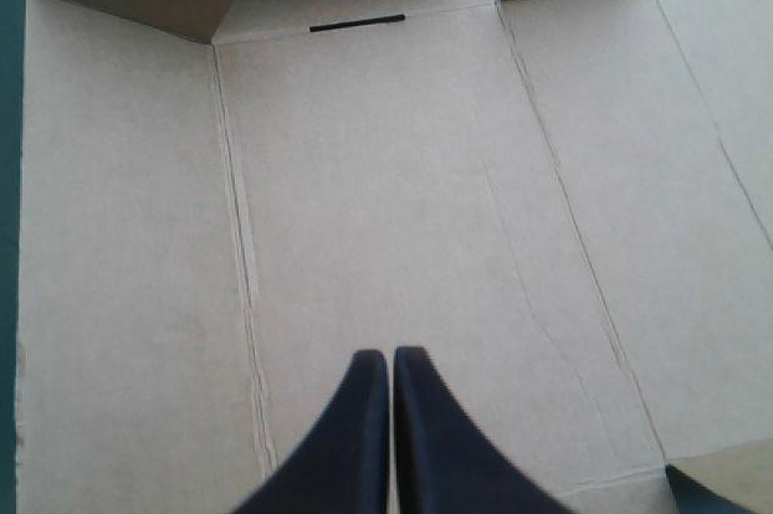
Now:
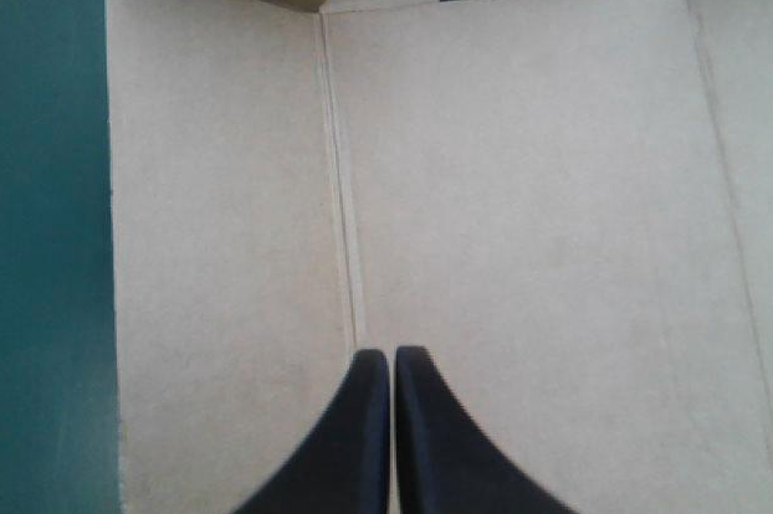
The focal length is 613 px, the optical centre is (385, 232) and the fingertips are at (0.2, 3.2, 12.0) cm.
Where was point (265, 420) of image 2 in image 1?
[163, 361]
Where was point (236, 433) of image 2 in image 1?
[134, 370]
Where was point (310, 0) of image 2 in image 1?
[201, 30]
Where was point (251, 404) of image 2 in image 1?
[149, 346]
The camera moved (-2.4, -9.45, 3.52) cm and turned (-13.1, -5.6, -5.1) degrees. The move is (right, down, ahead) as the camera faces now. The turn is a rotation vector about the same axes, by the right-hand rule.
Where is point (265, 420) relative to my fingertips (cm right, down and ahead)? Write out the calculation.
Match in image 1: (163, 361)
Lens distortion: small
Without the rotation = (163, 361) rotated by (13.1, 5.6, 5.1) degrees = (228, 201)
Parallax in y = 201 - 420 = -219 px
Pixels from centre = 201 - 232 = -31 px
Depth = (focal length · move down - pixels from centre · move ahead) / parallax = (613 · (-9.45) - (-31) · 3.52) / (-219) = (-5792.85 - (-109.12)) / (-219) = -5683.73 / (-219) = 26.0 cm
Right of the camera = (x - centre x) · depth / focal length = (265 - 385) · 26.0 / 613 = -5.1 cm
Down from the camera = (y - centre y) · depth / focal length = (420 - 232) · 26.0 / 613 = 8.0 cm
From the fingertips = (right, down, depth) - fingertips = (-5.1, 8.0, 26.0) - (0.2, 3.2, 12.0) = (-5.3, 4.8, 14.0) cm
Would closing now pinch that exact spot? no
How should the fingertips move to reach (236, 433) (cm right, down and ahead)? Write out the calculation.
Match in image 1: (134, 370)
Lens distortion: small
Without the rotation = (134, 370) rotated by (13.1, 5.6, 5.1) degrees = (201, 207)
Parallax in y = 207 - 433 = -226 px
Pixels from centre = 207 - 232 = -25 px
Depth = (focal length · move down - pixels from centre · move ahead) / parallax = (613 · (-9.45) - (-25) · 3.52) / (-226) = (-5792.85 - (-88)) / (-226) = -5704.85 / (-226) = 25.2 cm
Right of the camera = (x - centre x) · depth / focal length = (236 - 385) · 25.2 / 613 = -6.1 cm
Down from the camera = (y - centre y) · depth / focal length = (433 - 232) · 25.2 / 613 = 8.3 cm
From the fingertips = (right, down, depth) - fingertips = (-6.1, 8.3, 25.2) - (0.2, 3.2, 12.0) = (-6.3, 5.1, 13.2) cm
Would closing now pinch that exact spot? no
